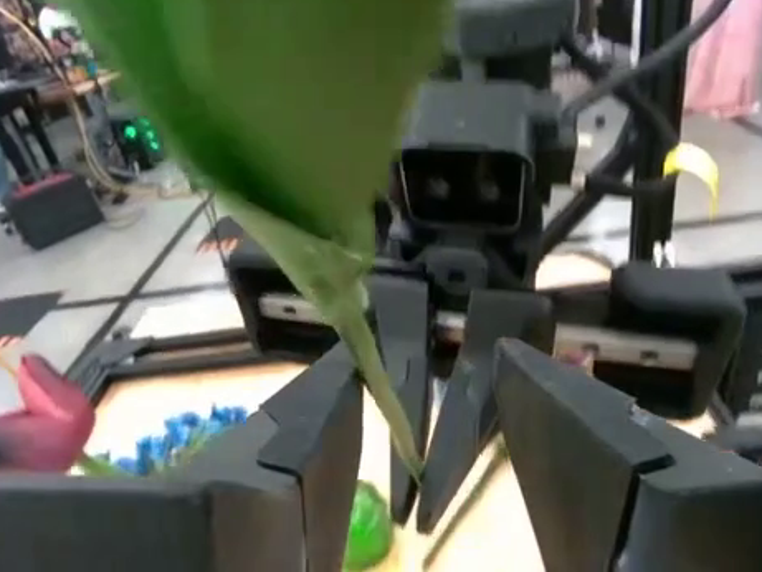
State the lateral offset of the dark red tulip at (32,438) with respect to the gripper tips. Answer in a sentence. The left/right gap between the gripper fingers and the dark red tulip at (32,438) measures 0.148 m left.
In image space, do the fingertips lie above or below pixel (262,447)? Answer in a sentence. The fingertips appear above pixel (262,447) in the photo.
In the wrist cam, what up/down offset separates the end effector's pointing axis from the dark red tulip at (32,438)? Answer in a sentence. To line the gripper up with the dark red tulip at (32,438) in its own frame, it must move 0.075 m down.
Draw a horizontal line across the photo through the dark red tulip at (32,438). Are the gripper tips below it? No.
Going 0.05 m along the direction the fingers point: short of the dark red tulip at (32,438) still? Yes.
